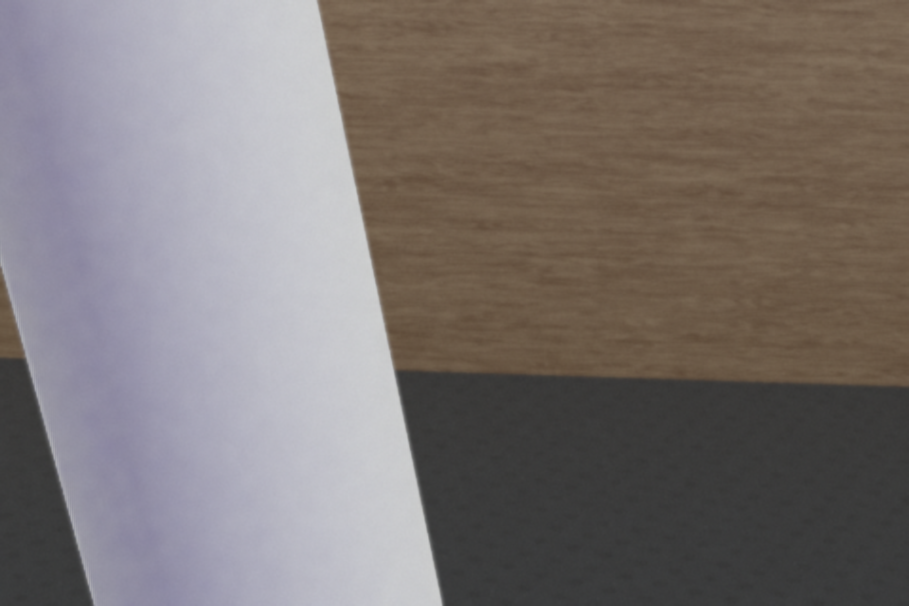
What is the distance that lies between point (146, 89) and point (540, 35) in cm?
309.2

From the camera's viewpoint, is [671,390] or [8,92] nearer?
[8,92]

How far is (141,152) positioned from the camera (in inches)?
15.36

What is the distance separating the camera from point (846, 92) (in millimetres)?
3431

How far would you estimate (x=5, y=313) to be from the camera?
3.663 metres

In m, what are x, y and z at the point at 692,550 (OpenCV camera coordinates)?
(0.347, 0.360, 2.865)

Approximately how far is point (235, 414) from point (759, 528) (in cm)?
260.3

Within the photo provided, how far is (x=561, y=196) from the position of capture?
3.521m

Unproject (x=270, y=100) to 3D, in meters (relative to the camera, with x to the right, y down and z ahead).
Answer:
(-0.037, -0.041, 0.399)

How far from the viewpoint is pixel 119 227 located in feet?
1.295

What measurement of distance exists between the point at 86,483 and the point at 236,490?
35mm

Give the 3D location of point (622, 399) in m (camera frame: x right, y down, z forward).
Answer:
(0.298, 0.171, 3.496)

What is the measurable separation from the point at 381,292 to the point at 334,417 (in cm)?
317.8

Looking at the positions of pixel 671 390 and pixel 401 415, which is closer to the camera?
pixel 401 415

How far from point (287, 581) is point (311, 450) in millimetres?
29

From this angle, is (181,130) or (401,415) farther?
(401,415)

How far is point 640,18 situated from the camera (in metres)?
3.420

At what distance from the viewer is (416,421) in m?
3.374

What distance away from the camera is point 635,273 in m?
3.552

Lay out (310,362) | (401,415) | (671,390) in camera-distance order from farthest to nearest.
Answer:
(671,390), (401,415), (310,362)

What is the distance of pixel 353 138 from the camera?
138.54 inches

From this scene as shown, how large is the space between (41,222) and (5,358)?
3.372 meters

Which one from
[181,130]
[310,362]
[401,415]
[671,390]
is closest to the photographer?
[181,130]
